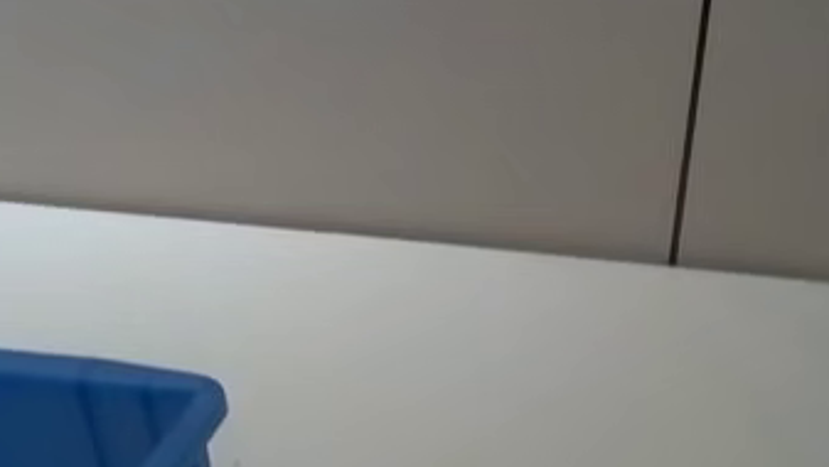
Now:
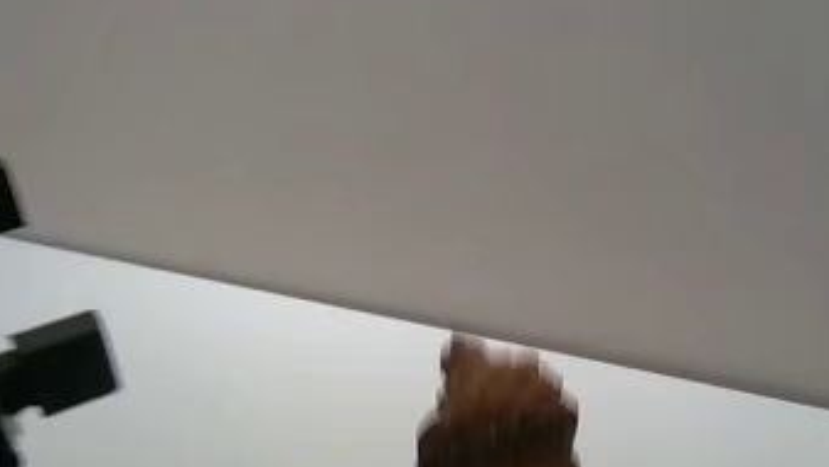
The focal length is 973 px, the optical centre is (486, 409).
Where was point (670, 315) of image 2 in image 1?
[216, 164]
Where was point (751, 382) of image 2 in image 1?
[304, 222]
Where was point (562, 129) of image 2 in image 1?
out of view
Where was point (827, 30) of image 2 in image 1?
out of view
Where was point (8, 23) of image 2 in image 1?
out of view
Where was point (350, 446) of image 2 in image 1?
out of view
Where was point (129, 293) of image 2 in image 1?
out of view
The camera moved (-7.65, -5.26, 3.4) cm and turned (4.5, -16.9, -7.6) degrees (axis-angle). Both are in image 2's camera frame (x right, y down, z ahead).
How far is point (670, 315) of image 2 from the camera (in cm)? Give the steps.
In image 1: (216, 164)
Lens distortion: small
Corrected for the turn = (216, 164) rotated by (-4.5, 16.9, 7.6) degrees = (539, 237)
Parallax in x = 539 - 670 = -131 px
Pixels from centre = 539 - 486 = 53 px
Depth = (focal length × move right - pixels from centre × move ahead) / parallax = (973 × (-7.65) - 53 × 3.4) / (-131) = (-7443.45 - 180.2) / (-131) = -7623.65 / (-131) = 58.2 cm
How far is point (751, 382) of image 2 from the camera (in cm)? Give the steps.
In image 1: (304, 222)
Lens distortion: small
Corrected for the turn = (304, 222) rotated by (-4.5, 16.9, 7.6) degrees = (614, 299)
Parallax in x = 614 - 751 = -137 px
Pixels from centre = 614 - 486 = 128 px
Depth = (focal length × move right - pixels from centre × move ahead) / parallax = (973 × (-7.65) - 128 × 3.4) / (-137) = (-7443.45 - 435.2) / (-137) = -7878.65 / (-137) = 57.5 cm
